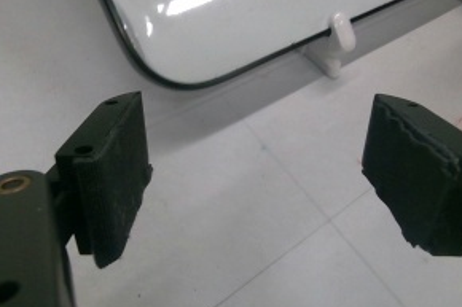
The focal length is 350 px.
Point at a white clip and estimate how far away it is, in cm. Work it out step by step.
Location: (325, 50)
Edge pixels: (318, 66), (351, 27)
Apparent span = √((351 − 318)² + (66 − 27)²) = 51 px
True span ≈ 3.1 cm
Depth = focal length × true span / apparent span = 350 × 3.1 / 51 = 21.3 cm
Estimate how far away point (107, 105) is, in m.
0.097
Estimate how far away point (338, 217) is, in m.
0.169
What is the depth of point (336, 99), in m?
0.212
